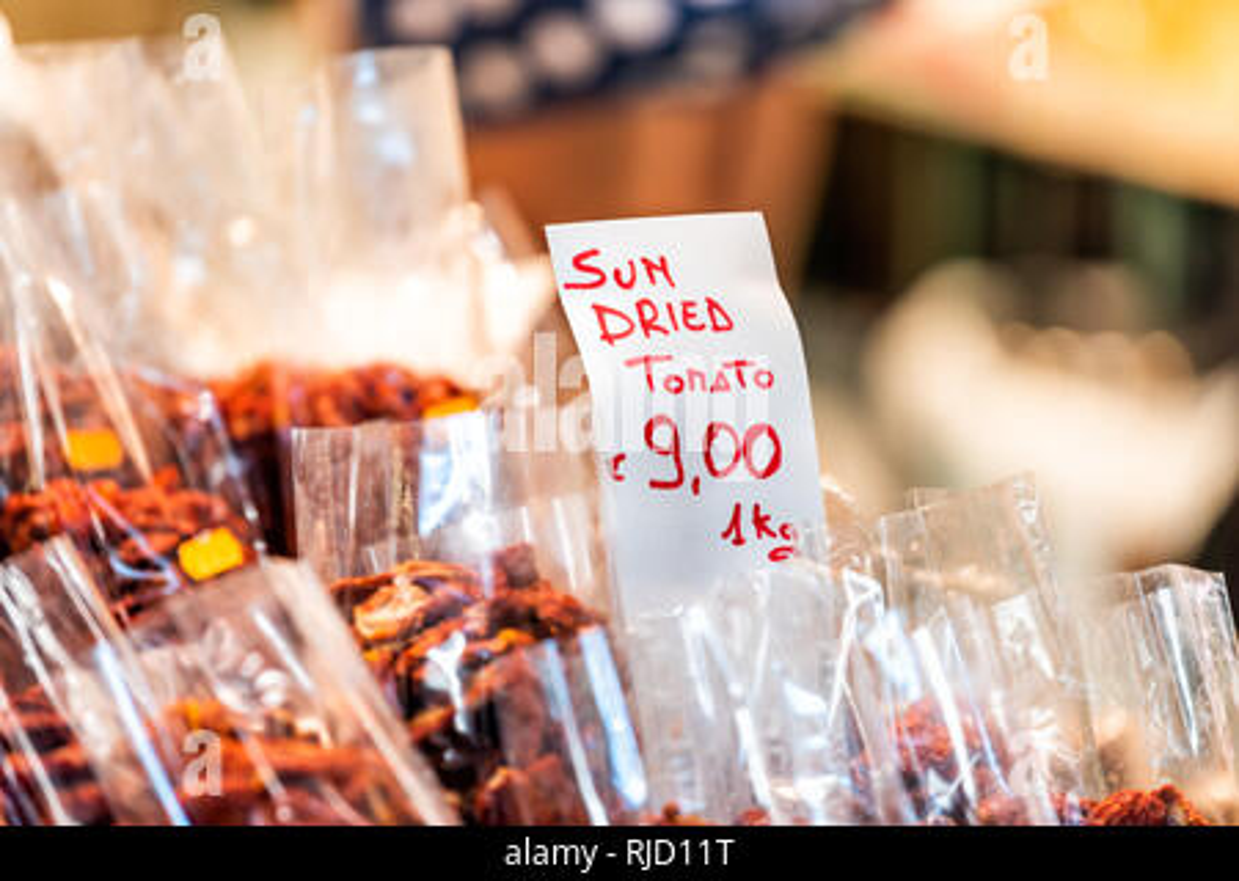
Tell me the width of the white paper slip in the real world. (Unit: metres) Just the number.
0.076
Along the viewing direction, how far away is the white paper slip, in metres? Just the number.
0.775
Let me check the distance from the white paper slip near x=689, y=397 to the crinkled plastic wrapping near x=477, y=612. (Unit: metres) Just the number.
0.121
